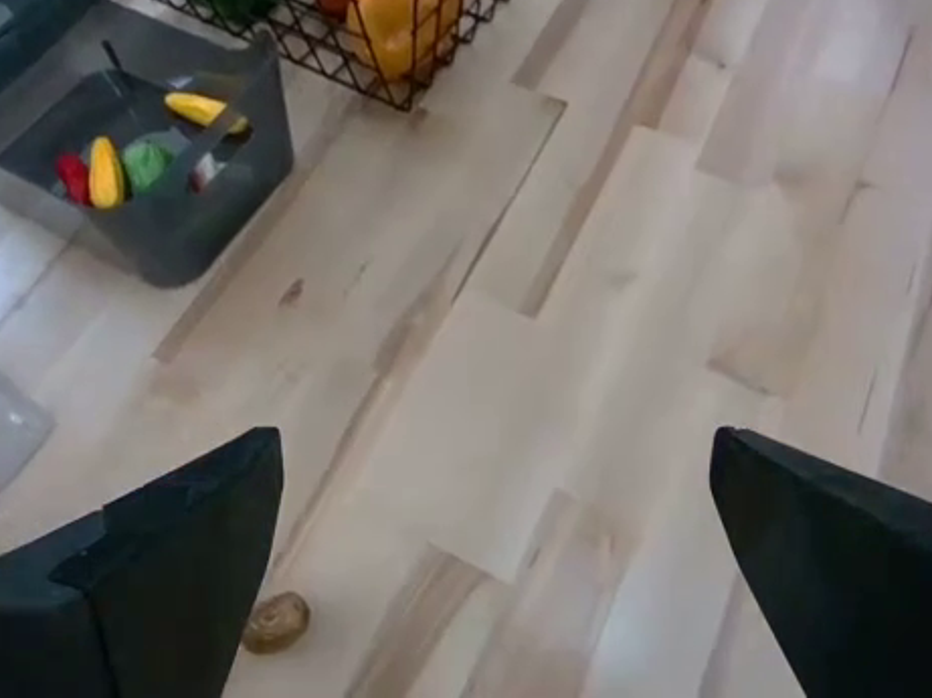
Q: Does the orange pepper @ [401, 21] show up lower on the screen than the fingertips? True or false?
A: False
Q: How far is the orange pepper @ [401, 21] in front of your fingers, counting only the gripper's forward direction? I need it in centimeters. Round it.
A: 33
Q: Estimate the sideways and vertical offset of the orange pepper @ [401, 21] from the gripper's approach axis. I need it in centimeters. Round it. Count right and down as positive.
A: [-3, -10]
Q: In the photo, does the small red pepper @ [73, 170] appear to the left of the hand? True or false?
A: True
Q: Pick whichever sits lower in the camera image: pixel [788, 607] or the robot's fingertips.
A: Pixel [788, 607]
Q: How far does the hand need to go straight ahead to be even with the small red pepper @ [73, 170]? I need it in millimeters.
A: 305
